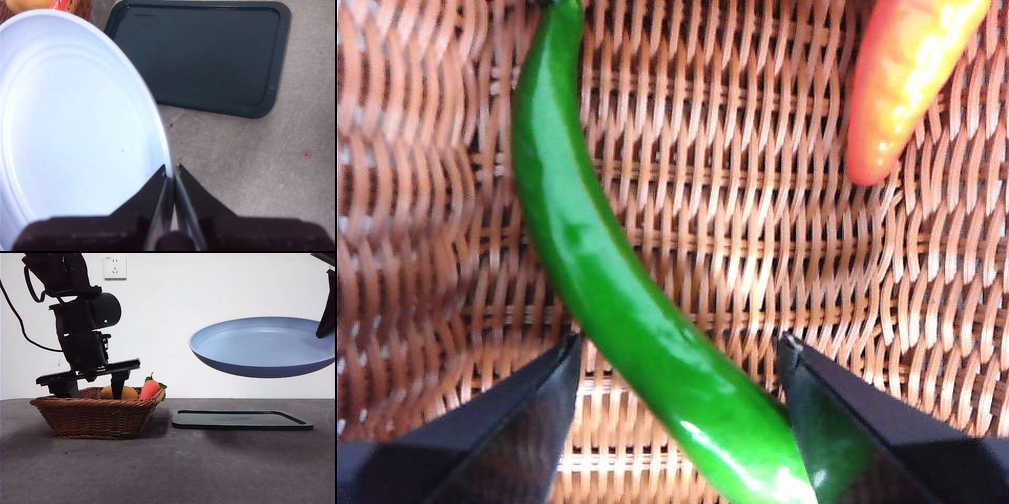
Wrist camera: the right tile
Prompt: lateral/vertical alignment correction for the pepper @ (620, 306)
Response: Left: 1.5 centimeters / up: 1.8 centimeters.

